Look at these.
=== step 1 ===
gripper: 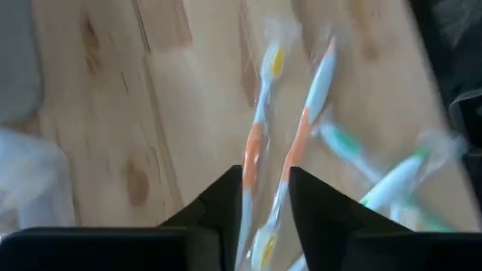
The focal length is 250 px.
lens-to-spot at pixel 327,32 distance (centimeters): 20.6
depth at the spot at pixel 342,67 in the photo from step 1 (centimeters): 20.2
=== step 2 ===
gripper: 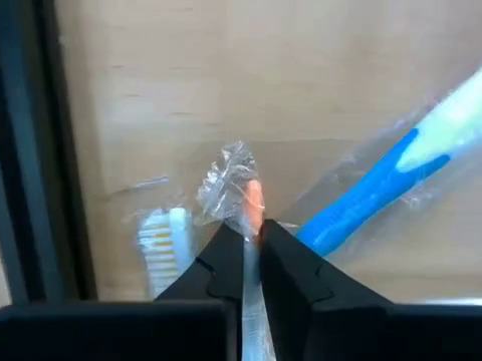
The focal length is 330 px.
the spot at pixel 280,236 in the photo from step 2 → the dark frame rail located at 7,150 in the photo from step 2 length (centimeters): 8.7
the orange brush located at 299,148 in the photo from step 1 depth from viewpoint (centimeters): 19.2
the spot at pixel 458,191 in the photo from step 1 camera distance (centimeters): 19.0
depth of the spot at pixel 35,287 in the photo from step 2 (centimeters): 10.5
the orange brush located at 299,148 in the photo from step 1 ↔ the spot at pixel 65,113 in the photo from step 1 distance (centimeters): 18.7
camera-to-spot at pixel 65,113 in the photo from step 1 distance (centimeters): 19.7
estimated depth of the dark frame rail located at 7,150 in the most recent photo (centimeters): 9.5
